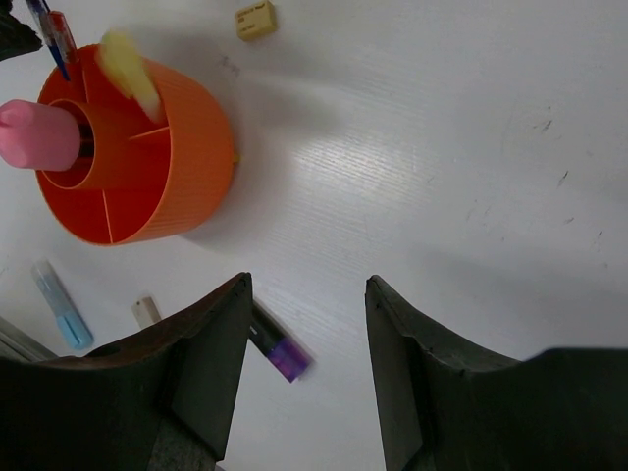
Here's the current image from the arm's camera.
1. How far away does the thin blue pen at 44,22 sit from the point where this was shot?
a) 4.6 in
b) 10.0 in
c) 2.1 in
b
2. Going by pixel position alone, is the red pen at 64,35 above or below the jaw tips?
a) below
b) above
b
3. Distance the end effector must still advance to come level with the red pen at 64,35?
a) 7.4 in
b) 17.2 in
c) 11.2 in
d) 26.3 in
a
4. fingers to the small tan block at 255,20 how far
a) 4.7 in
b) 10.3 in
b
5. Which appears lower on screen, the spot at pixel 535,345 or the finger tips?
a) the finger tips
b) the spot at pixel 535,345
b
